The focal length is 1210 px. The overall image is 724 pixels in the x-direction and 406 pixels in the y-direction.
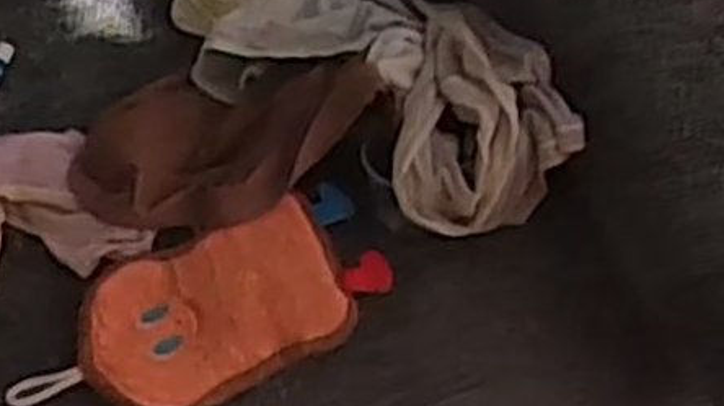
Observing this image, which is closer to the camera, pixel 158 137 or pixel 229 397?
pixel 229 397

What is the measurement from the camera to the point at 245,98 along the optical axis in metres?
1.018

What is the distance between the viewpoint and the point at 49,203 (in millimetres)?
992

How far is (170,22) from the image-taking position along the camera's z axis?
1126 mm

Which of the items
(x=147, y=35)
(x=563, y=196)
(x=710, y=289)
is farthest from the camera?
(x=147, y=35)

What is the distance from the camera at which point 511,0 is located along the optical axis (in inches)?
39.59

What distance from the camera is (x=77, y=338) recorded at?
0.941 meters

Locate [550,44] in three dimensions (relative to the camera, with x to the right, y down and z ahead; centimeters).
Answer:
(15.1, -12.6, 97.1)

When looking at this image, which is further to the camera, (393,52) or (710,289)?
(393,52)

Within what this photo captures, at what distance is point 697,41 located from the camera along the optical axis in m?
0.911

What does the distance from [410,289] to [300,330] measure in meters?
0.100

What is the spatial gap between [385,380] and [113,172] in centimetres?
28.1

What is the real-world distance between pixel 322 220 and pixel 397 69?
13.5cm

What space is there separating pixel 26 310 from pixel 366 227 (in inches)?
10.89

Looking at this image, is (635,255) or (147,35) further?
(147,35)

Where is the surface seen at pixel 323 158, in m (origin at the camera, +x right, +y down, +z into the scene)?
(-0.030, -0.035, 0.958)

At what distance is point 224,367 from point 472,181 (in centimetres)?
23.6

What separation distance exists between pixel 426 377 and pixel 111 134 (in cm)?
33.3

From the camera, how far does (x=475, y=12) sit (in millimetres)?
1032

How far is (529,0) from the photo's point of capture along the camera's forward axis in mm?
992

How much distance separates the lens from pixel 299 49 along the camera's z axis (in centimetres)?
100.7

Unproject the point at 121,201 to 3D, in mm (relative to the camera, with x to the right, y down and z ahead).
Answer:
(-192, -1, 970)

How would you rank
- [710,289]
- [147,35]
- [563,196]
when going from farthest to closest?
[147,35] > [563,196] > [710,289]
